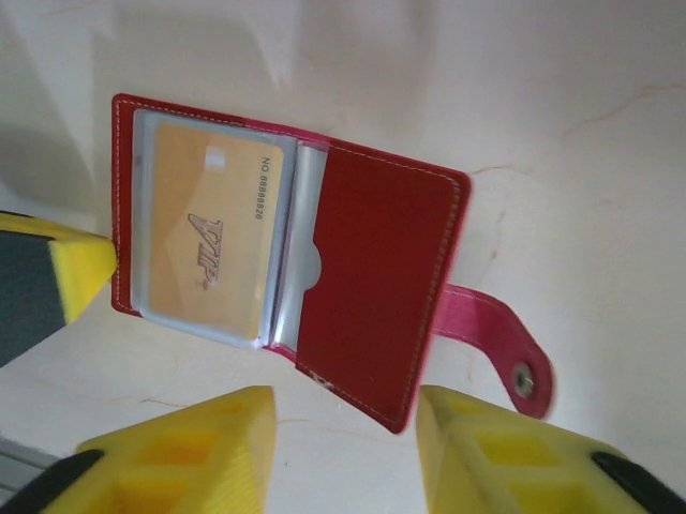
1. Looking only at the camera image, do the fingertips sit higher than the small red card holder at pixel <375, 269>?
No.
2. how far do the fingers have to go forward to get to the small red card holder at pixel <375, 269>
3in.
